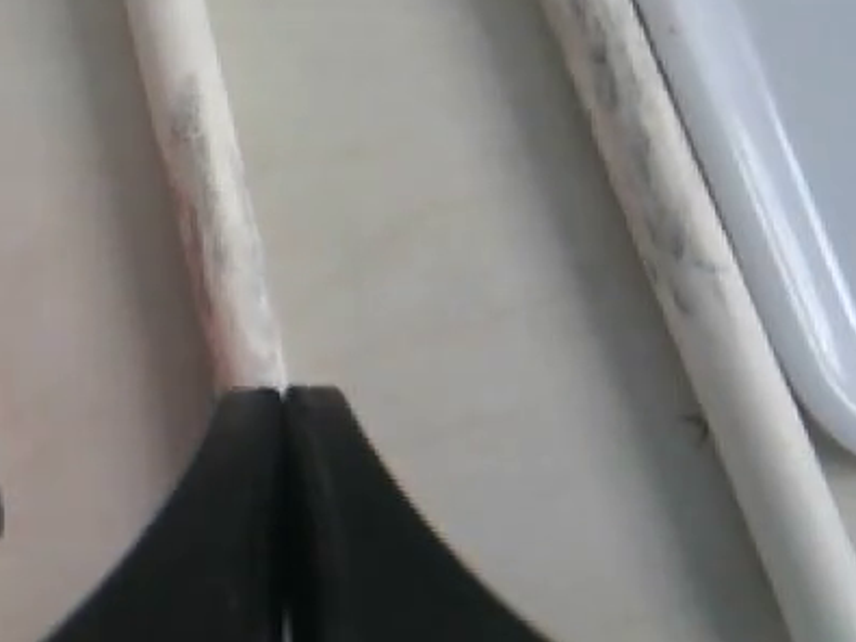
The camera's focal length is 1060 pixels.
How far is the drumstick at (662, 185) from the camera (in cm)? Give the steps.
Actual size ≈ 1.4 cm
Edges: (621, 203), (699, 171)
Apparent size = √((699 - 621)² + (203 - 171)²) = 84 px
Distance from the camera = focal length · actual size / apparent size = 1060 · 1.4 / 84 = 17.7 cm
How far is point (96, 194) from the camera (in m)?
0.19
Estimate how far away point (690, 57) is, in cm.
18.8
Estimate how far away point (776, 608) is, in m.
0.18
